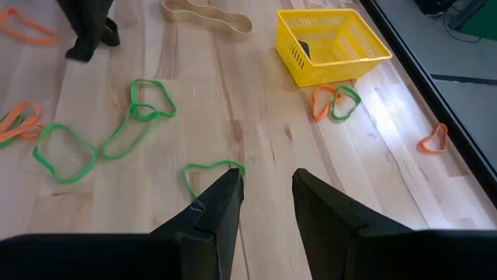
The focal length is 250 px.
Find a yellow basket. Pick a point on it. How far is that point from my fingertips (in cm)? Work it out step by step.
Where the fingertips would meet: pixel (271, 180), depth ≈ 10.9 cm
Yellow basket: pixel (347, 50), depth ≈ 43.0 cm
Forward = object depth - fingertip depth = 43.0 - 10.9 = 32.1 cm
Right of the fingertips ≈ 16.1 cm
Down from the fingertips ≈ -16.8 cm
Distance = √(forward² + right² + down²) = √(32.1² + 16.1² + (-16.8)²) = 39.6 cm
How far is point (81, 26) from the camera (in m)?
0.25
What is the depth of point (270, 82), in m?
0.36
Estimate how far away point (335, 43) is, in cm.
44.2
